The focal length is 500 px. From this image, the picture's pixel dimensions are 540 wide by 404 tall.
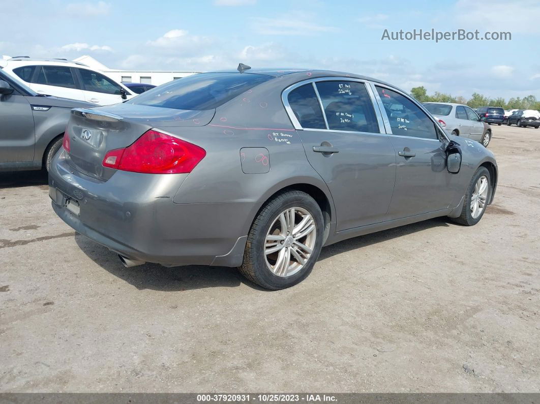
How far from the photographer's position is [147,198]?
2.97m

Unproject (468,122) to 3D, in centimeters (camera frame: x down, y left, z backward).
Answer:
(-251, -624, -1580)

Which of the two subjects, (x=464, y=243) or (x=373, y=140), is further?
(x=464, y=243)

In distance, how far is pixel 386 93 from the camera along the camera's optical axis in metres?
4.62

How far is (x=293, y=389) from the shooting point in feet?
8.23

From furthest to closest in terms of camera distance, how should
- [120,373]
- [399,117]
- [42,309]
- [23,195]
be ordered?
[23,195] > [399,117] > [42,309] > [120,373]

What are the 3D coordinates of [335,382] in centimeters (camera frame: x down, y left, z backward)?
(93, -34, -259)

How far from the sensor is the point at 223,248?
130 inches

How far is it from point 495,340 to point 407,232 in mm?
2365

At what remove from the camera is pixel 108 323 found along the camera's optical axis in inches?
120

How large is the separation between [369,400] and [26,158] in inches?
216

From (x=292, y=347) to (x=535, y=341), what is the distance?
158cm

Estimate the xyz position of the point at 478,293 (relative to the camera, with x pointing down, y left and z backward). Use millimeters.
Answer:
(709, -1605, -3867)

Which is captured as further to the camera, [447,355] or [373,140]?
[373,140]

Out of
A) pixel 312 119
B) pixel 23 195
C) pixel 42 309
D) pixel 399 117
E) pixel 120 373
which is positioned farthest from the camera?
pixel 23 195

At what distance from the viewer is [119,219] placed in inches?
121

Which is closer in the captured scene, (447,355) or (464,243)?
(447,355)

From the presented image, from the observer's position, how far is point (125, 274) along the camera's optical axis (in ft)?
12.4

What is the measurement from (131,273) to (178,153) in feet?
4.07

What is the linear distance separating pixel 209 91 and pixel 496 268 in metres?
2.95

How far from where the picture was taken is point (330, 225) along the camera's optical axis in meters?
3.99

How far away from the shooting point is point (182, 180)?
3021mm

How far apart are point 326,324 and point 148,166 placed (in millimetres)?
1491
